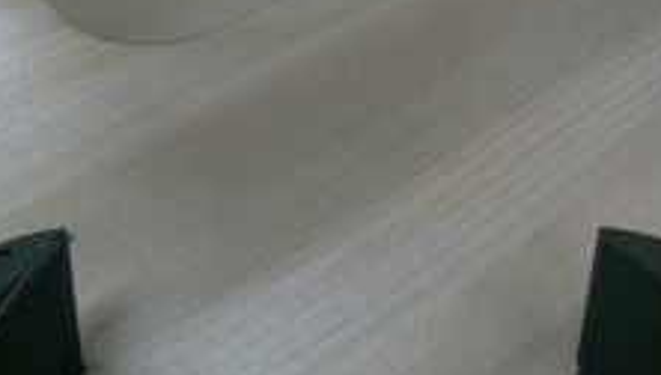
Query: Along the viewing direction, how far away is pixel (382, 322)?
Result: about 4.5 inches
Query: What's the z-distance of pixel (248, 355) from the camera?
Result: about 4.3 inches
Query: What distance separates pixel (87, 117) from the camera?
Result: about 5.1 inches
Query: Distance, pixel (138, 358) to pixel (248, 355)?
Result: about 0.7 inches
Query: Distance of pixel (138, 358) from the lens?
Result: about 4.2 inches
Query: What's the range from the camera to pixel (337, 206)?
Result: about 5.0 inches
